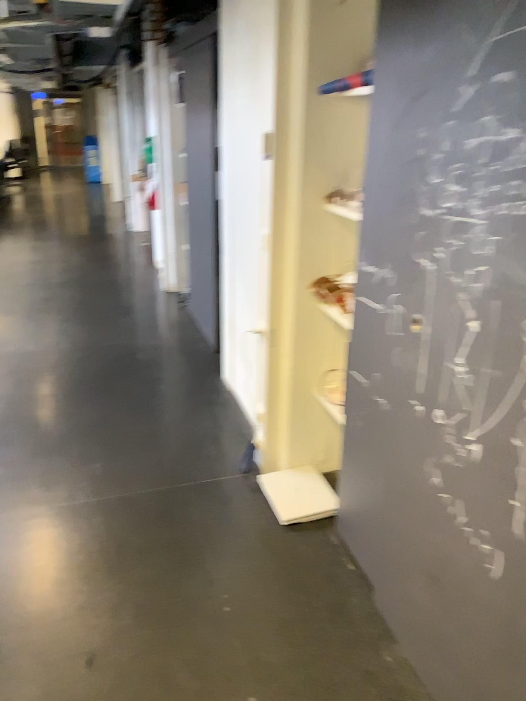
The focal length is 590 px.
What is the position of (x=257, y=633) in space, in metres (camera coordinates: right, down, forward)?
(-0.02, 0.92, 1.91)

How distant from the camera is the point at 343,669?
1.80 metres

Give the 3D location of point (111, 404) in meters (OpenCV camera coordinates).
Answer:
(-0.88, 0.31, 3.39)

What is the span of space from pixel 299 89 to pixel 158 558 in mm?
1823

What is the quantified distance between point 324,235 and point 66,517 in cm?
157

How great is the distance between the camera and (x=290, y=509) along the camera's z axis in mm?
2471

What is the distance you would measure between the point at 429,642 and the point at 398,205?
126 centimetres

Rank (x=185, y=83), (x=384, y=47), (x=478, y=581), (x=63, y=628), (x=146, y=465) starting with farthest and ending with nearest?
(x=185, y=83) → (x=146, y=465) → (x=63, y=628) → (x=384, y=47) → (x=478, y=581)

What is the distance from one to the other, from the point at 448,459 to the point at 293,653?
2.76 ft

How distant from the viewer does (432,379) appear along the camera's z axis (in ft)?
5.09

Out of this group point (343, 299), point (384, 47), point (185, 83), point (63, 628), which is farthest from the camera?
point (185, 83)

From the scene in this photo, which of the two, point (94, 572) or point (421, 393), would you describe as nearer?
point (421, 393)

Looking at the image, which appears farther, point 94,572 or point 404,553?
point 94,572

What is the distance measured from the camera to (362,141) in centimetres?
226

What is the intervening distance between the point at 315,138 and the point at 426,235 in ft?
2.89

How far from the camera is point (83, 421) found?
3196mm

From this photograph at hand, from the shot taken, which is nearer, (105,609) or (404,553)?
(404,553)

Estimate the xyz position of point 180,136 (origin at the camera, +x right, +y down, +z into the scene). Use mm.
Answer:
(-678, -1757, 4785)

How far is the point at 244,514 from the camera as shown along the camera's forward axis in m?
2.49

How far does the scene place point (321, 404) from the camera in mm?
2616

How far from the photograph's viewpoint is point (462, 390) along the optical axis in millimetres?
1425

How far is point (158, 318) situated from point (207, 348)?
791 millimetres

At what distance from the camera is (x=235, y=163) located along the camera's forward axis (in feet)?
10.1
